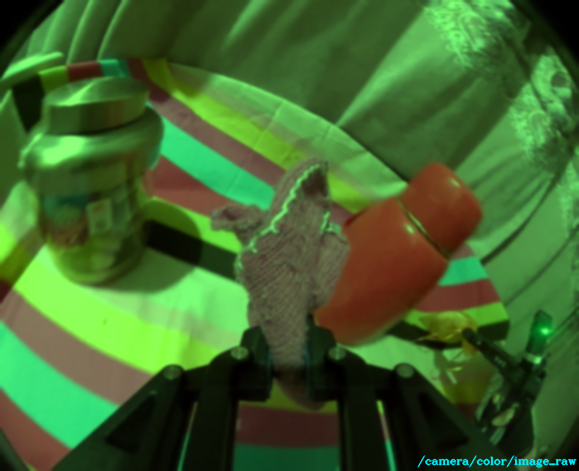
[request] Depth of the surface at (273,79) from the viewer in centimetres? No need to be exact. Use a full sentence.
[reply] Judging by eye, the surface at (273,79) is 34 cm from the camera.
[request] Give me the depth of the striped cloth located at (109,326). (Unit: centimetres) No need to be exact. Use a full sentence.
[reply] From the viewpoint of this photo, the striped cloth located at (109,326) is 15 cm away.
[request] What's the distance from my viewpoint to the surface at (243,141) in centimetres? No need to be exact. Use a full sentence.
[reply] The surface at (243,141) has a depth from the camera of 40 cm.
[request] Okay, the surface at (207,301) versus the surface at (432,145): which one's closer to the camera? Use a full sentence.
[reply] In this photo, of the surface at (207,301) and the surface at (432,145), the one closer to the camera is the surface at (207,301).
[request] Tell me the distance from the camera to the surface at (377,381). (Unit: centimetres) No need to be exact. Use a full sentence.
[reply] From where the picture was taken, the surface at (377,381) is about 6 cm away.
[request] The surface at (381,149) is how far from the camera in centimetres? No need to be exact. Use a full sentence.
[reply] The surface at (381,149) lies at roughly 41 cm from the camera.
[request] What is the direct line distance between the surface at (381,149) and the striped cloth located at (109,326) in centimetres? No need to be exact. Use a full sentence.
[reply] Between the surface at (381,149) and the striped cloth located at (109,326), the distance is 54 cm.
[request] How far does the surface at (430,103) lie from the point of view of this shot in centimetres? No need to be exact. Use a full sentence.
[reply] The distance from the camera to the surface at (430,103) is 31 cm.
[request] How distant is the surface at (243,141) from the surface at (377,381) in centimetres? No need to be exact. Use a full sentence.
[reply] A straight line from the surface at (377,381) to the surface at (243,141) would be 44 cm long.
